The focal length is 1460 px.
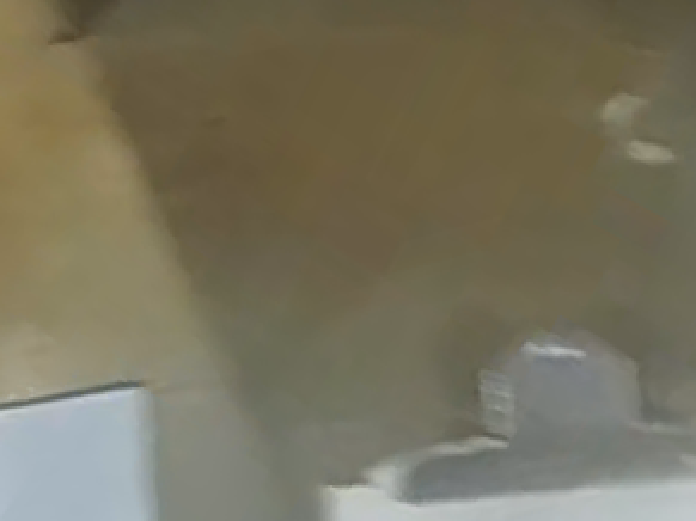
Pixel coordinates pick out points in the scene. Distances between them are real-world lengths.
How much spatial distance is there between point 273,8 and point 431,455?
277 millimetres

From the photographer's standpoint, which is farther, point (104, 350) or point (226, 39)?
point (226, 39)

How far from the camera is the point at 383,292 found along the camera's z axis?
677 millimetres

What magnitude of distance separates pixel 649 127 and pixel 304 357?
205mm

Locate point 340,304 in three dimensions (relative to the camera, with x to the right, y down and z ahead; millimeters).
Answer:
(-3, 21, 678)

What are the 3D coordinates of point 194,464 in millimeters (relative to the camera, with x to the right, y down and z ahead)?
(-66, 89, 634)

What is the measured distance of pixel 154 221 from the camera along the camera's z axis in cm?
71.9

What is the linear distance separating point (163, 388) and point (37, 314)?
0.267ft

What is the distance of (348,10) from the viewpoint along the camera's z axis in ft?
2.537

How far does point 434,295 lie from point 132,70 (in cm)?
21.1

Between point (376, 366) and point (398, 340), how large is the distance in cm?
1.7

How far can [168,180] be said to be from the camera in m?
0.730

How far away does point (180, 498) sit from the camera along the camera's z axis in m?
0.625

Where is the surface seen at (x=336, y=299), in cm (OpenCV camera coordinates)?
(-0.5, 1.8, 68.0)

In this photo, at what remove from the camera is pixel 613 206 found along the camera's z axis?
698 mm

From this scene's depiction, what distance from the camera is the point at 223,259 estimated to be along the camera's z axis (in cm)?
70.3

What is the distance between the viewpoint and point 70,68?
2.522ft

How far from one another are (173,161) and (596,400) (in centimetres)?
25.0

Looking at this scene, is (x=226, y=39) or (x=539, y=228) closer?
(x=539, y=228)

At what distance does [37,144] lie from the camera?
2.443ft
